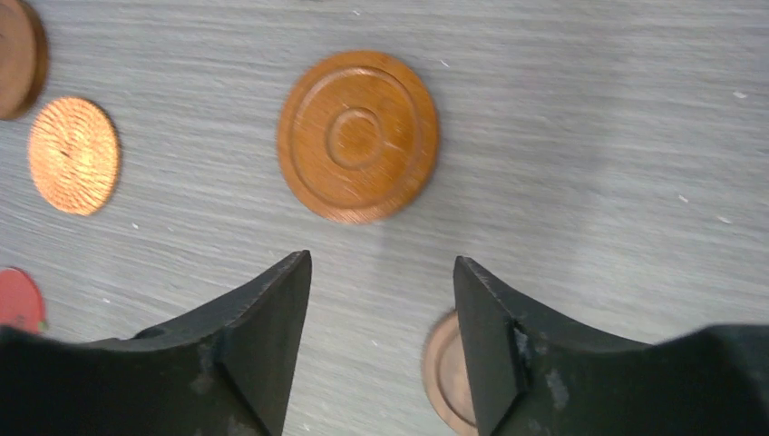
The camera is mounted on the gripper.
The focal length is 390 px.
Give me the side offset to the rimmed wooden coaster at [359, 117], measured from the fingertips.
1.5 cm to the left
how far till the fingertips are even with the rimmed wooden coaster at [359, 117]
12.7 cm
